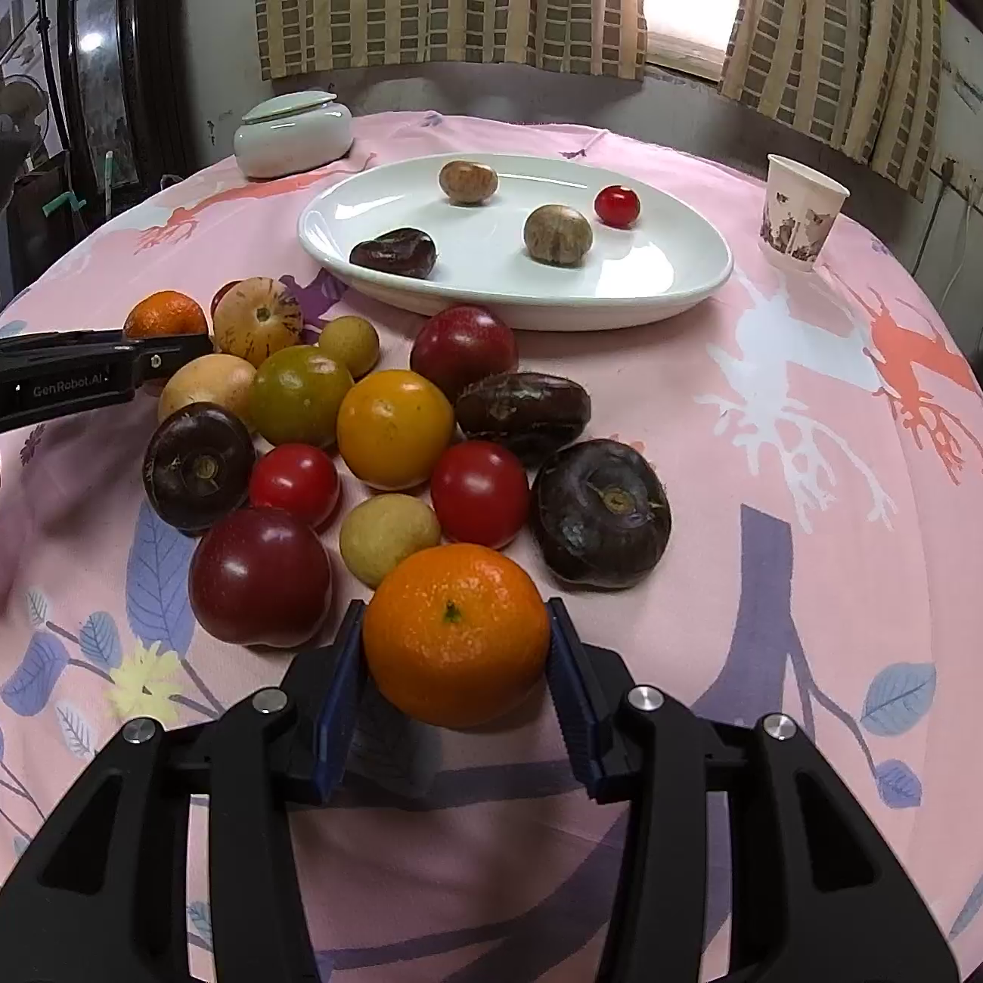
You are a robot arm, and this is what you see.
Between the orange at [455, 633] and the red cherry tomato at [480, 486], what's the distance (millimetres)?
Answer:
49
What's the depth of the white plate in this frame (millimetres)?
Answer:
231
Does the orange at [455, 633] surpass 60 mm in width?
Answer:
No
